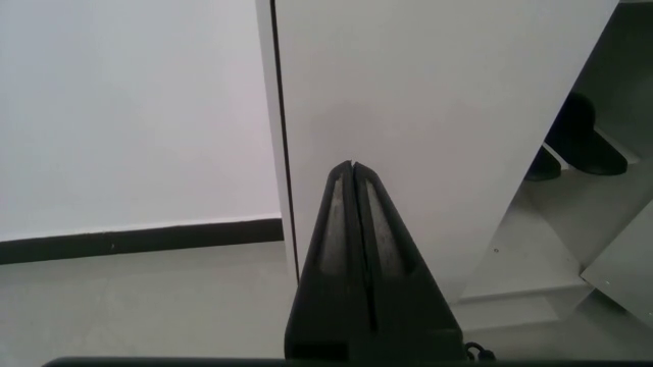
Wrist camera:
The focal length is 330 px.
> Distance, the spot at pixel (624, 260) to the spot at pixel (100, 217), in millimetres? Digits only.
818
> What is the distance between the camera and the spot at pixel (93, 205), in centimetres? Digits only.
58.5
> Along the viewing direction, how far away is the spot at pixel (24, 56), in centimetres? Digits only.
41.9
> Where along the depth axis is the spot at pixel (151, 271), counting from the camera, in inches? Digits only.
25.1
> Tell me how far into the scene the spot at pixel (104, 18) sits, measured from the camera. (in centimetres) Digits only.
40.1
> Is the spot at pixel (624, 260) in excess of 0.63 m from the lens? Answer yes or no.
no
